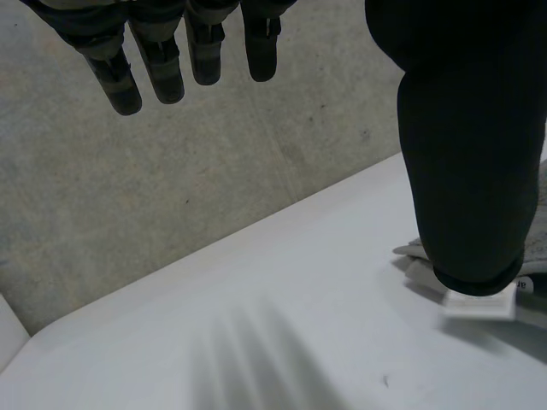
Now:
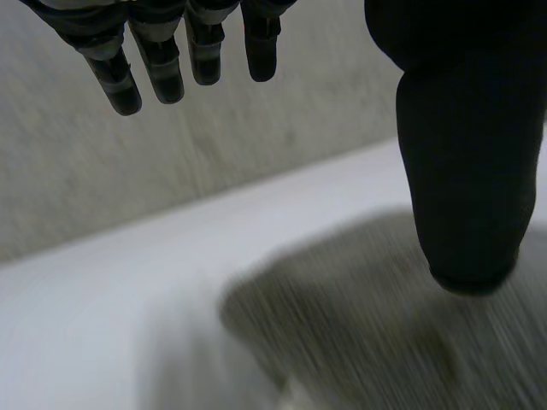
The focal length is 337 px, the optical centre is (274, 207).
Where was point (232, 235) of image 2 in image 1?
[338, 222]
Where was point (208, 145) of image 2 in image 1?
[294, 152]
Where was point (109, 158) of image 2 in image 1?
[216, 175]
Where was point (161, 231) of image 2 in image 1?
[269, 231]
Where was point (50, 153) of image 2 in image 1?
[171, 177]
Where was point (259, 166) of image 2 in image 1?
[340, 165]
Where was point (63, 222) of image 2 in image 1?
[185, 234]
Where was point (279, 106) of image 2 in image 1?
[350, 108]
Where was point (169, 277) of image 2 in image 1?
[296, 261]
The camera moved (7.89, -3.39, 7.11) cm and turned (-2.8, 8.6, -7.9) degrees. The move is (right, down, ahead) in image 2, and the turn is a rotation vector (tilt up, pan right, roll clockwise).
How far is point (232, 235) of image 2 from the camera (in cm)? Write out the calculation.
In image 1: (338, 222)
Lens distortion: small
Without the rotation = (338, 222) rotated by (2.8, -8.6, 7.9) degrees = (285, 210)
Shift in x = 285 - 232 = 53 px
Pixels from centre = 285 - 274 = 11 px
Depth = (focal length * move right - pixels from centre * move ahead) / shift = (337 * 7.89 - 11 * 7.11) / 53 = (2658.93 - 78.21) / 53 = 2580.72 / 53 = 48.7 cm
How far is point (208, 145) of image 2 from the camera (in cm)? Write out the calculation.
In image 1: (294, 152)
Lens distortion: small
Without the rotation = (294, 152) rotated by (2.8, -8.6, 7.9) degrees = (252, 135)
Shift in x = 252 - 208 = 44 px
Pixels from centre = 252 - 274 = -22 px
Depth = (focal length * move right - pixels from centre * move ahead) / shift = (337 * 7.89 - (-22) * 7.11) / 44 = (2658.93 - (-156.42)) / 44 = 2815.35 / 44 = 64.0 cm
